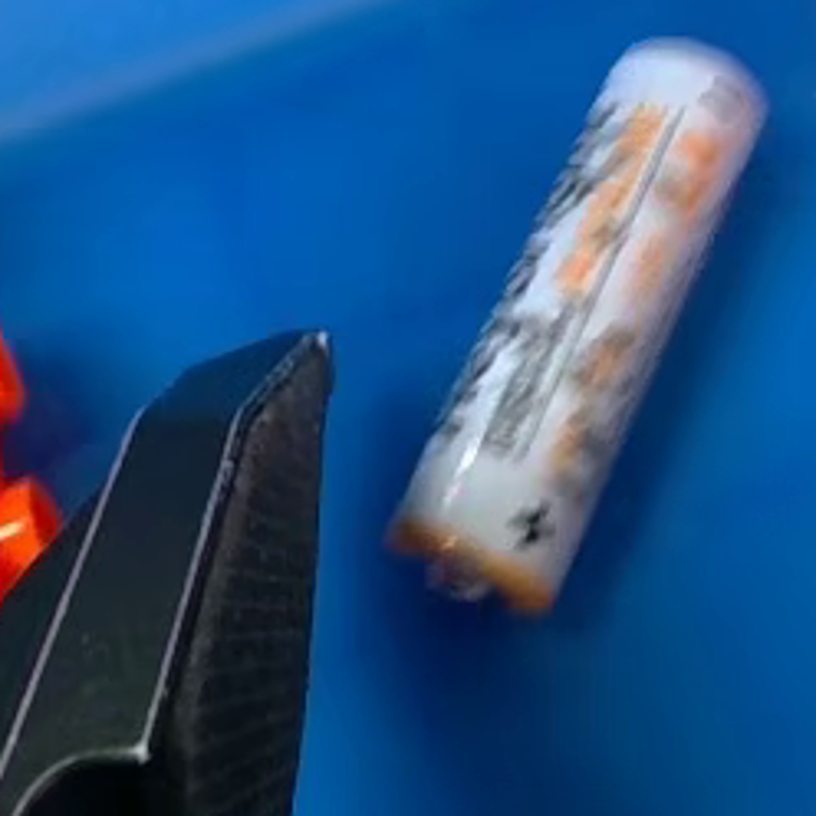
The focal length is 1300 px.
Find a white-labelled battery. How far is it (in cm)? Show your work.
Position in the image: (524, 449)
Edge pixels: (506, 287), (660, 354)
Span in pixels = √((660 - 506)² + (354 - 287)²) = 168 px
Actual span ≈ 1.4 cm
Depth = focal length × actual span / span in pixels = 1300 × 1.4 / 168 = 10.8 cm
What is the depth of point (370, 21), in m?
0.139
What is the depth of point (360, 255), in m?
0.128
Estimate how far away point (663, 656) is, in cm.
10.8
